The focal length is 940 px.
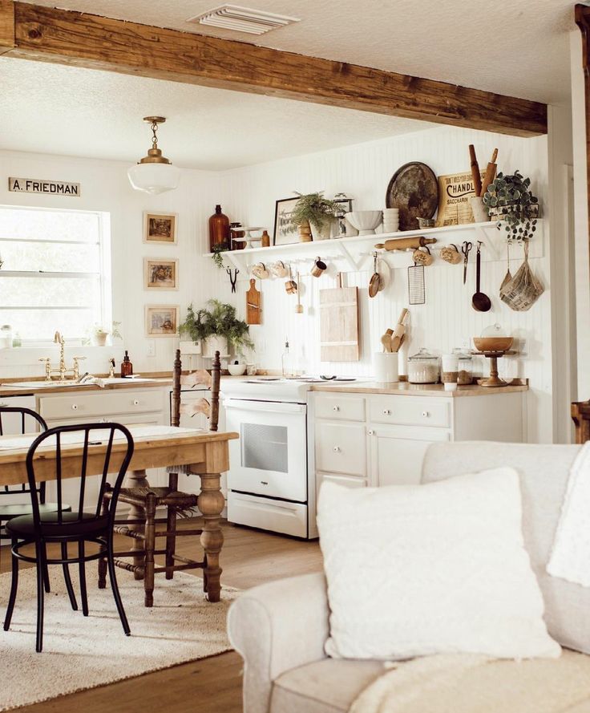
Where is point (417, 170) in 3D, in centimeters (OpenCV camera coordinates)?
(75, -114, 573)

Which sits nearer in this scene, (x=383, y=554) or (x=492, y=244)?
(x=383, y=554)

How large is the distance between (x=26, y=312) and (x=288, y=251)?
185 cm

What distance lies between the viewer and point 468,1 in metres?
3.54

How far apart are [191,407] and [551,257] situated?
2.16m

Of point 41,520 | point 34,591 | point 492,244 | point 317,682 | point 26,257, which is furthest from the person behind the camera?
point 26,257

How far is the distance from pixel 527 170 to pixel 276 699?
153 inches

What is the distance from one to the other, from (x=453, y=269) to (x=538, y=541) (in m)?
3.40

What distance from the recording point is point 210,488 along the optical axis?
4145 millimetres

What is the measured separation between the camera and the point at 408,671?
2.02 metres

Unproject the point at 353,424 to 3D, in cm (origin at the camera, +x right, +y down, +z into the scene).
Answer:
(33, 38, 527)

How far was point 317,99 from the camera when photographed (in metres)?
4.22

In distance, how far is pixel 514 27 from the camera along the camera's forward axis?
3.86 meters

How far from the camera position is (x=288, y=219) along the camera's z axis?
652 cm

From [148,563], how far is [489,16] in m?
2.69

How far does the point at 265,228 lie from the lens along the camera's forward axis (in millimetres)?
6711

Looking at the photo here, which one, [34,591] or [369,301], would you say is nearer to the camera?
[34,591]

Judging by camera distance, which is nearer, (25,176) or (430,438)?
(430,438)

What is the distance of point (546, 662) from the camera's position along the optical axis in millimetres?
2117

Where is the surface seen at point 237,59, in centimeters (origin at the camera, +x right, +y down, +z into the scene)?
(-24, -123, 388)

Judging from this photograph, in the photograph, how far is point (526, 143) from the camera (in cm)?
523

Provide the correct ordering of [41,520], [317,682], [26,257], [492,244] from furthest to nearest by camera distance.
1. [26,257]
2. [492,244]
3. [41,520]
4. [317,682]

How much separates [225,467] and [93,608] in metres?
0.84
